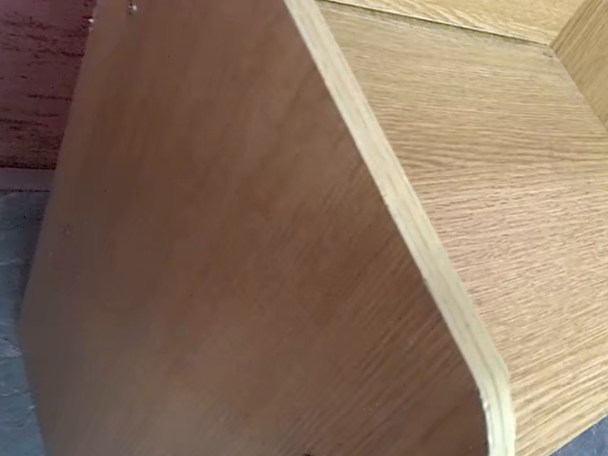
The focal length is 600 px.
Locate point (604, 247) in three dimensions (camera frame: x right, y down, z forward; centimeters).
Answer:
(17.4, 1.2, 32.2)

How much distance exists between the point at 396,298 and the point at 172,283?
0.473ft

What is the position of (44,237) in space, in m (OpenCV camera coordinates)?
(-0.149, 0.004, 0.446)

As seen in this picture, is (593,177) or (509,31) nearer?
(593,177)

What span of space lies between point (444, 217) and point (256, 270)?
0.105 metres

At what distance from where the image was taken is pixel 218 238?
24.1 cm

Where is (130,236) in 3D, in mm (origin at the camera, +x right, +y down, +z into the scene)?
(-73, 3, 320)

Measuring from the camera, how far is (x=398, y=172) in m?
0.164

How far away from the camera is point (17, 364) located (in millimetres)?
525

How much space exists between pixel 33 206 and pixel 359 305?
1.594 ft

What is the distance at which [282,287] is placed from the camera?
0.672 ft

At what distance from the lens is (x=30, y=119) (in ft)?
1.965

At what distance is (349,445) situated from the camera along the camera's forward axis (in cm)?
18.1

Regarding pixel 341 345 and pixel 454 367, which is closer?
pixel 454 367

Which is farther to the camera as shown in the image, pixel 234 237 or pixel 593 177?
pixel 593 177

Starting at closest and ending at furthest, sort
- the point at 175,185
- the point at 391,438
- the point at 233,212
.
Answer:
1. the point at 391,438
2. the point at 233,212
3. the point at 175,185

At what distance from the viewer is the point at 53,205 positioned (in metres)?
0.424

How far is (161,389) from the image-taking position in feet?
0.992

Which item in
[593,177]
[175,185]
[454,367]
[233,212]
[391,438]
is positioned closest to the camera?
[454,367]

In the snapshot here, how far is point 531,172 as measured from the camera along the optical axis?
1.093 feet

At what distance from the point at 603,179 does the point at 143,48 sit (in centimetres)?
27.2

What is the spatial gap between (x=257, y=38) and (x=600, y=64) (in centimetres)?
30.0
